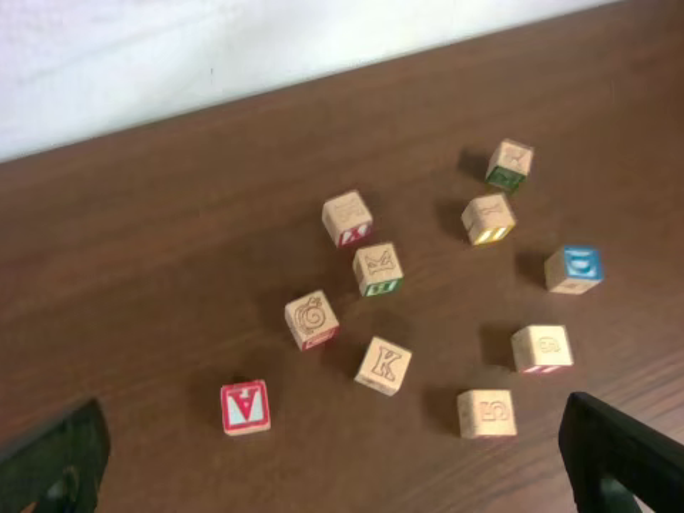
the pale wooden block at pixel x=489, y=221 fingertip range: 33.3 centimetres
TCP approach offset of the cube at pixel x=483, y=405: 17.7 centimetres
required lateral move for the cube at pixel x=483, y=405: Right
